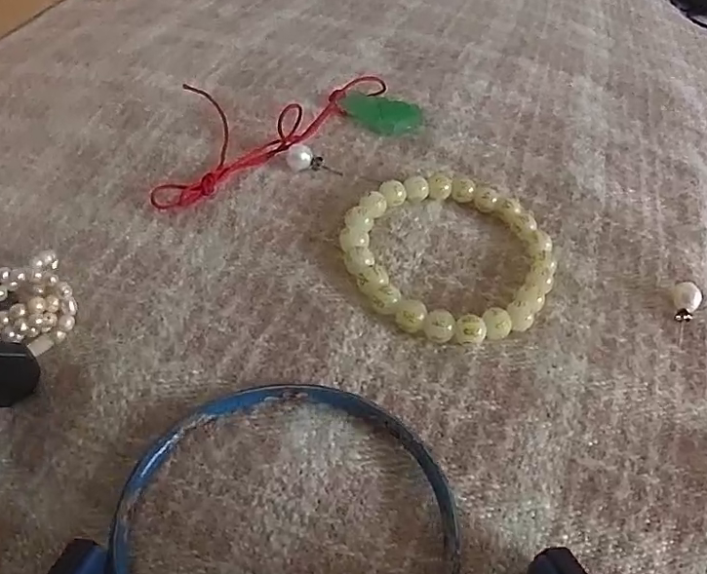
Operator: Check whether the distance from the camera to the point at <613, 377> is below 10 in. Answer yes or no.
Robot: Yes
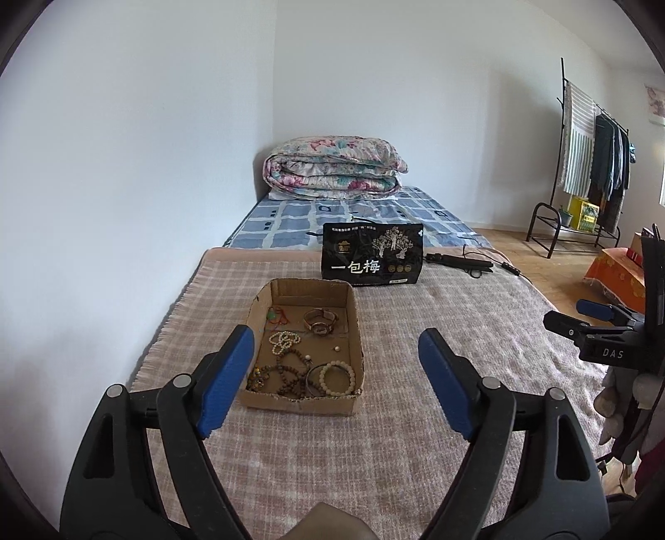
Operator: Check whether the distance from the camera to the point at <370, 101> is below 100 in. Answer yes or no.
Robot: Yes
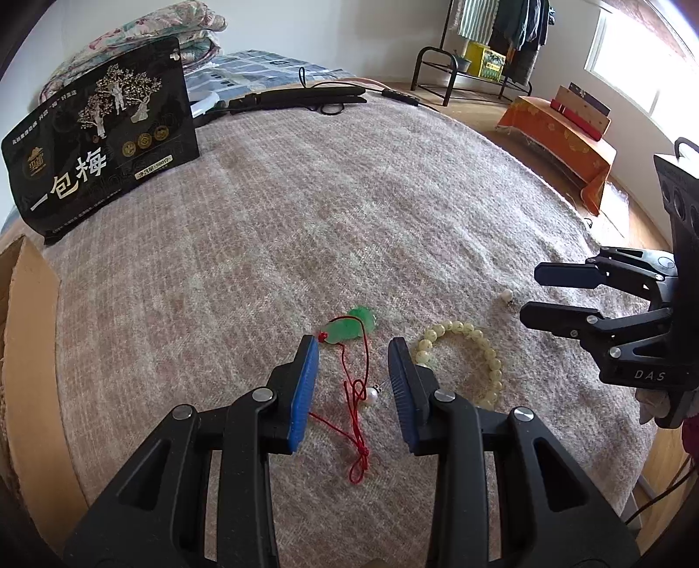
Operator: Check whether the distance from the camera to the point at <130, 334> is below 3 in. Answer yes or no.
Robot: No
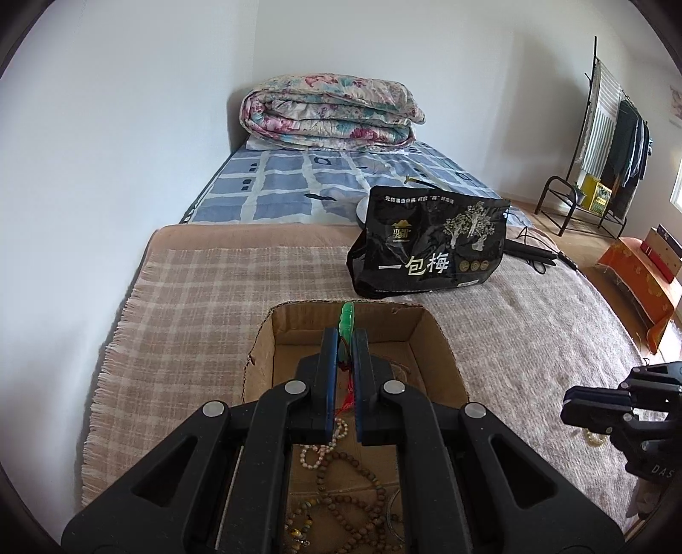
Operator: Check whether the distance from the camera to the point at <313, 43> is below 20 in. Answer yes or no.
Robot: No
